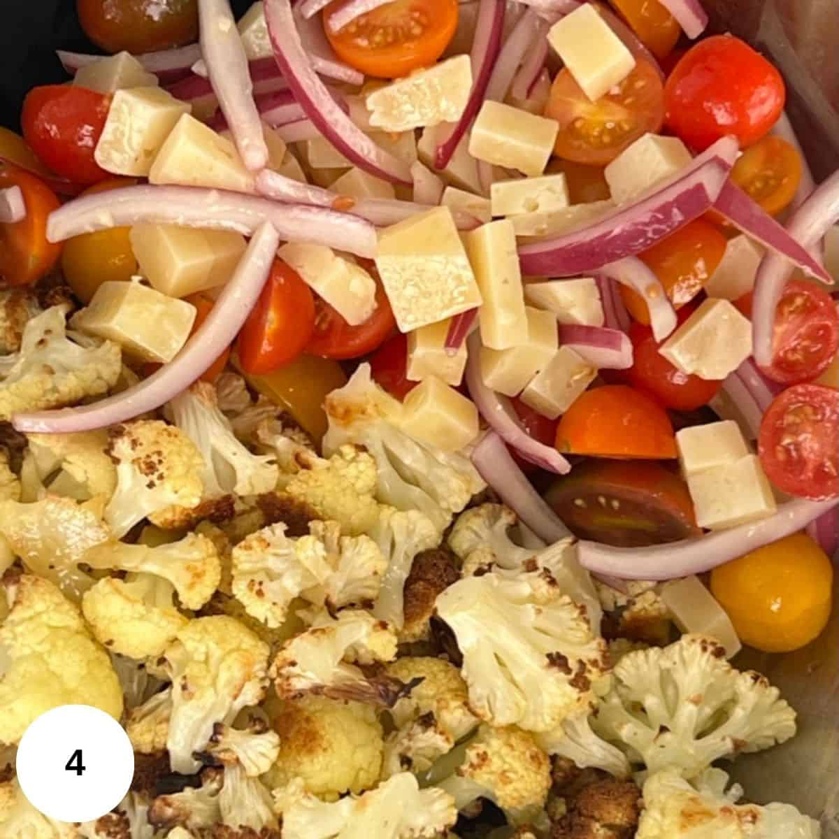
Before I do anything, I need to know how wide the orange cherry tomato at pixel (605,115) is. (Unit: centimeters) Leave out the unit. 2.3
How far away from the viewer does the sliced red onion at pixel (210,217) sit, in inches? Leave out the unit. 12.4
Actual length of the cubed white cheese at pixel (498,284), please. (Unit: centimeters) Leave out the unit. 2.5
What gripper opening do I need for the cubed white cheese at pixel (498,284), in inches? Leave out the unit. 0.3
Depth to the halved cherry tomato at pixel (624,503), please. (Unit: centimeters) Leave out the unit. 33.5
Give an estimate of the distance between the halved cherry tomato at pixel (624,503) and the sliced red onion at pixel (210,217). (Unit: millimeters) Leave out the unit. 103
